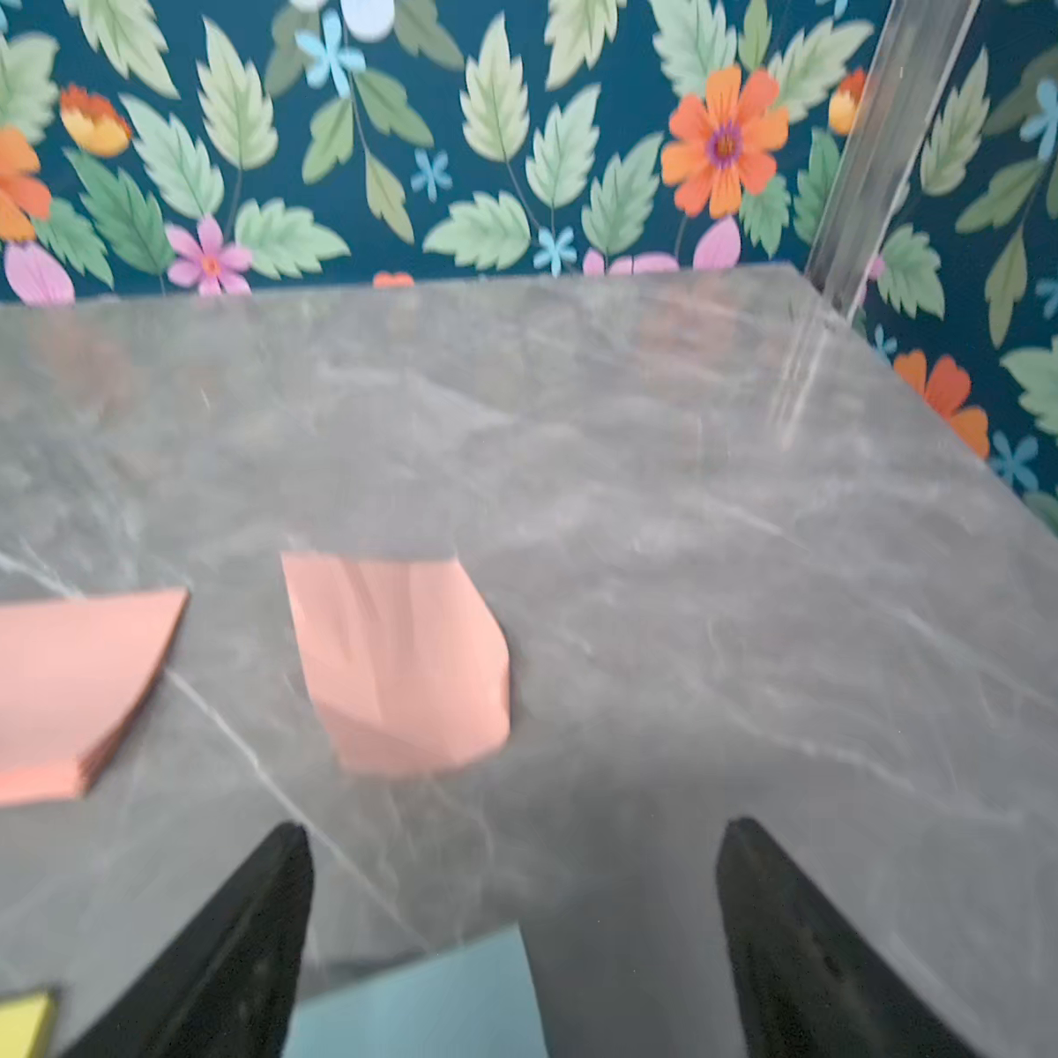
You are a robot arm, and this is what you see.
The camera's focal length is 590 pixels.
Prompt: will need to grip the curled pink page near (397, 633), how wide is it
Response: Around 2.7 inches across.

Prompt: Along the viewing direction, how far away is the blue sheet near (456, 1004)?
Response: About 5.7 inches.

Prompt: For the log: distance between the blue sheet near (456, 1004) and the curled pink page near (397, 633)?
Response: Somewhere around 4.0 inches.

